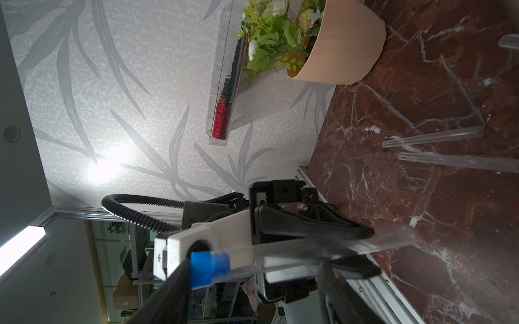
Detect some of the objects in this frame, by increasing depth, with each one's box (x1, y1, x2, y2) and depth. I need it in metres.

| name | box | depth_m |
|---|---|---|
| potted artificial plant | [239, 0, 386, 84] | 0.393 |
| clear plastic box | [205, 0, 248, 146] | 0.514 |

